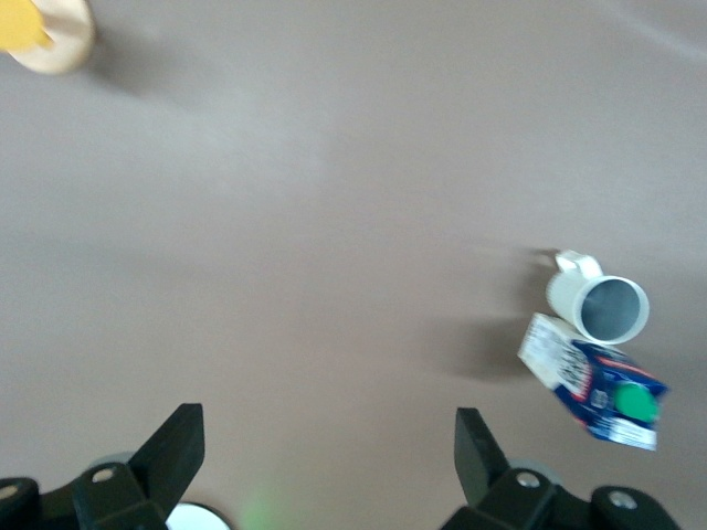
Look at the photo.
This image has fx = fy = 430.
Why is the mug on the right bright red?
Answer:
It isn't red; it's white.
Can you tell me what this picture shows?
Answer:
A view past two black gripper fingers onto a plain greyish surface, with a white mug beside a blue and white carton with a green cap on the right, and a partly visible yellow and cream object in the top left corner.
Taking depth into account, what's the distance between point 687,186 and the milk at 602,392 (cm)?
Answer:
I get 33.8 cm.
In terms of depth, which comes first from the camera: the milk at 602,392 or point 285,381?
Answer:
The milk at 602,392 is the nearer one.
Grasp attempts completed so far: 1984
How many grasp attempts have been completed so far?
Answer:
1984 grasp attempts
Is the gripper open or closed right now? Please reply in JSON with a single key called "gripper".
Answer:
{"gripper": "open"}
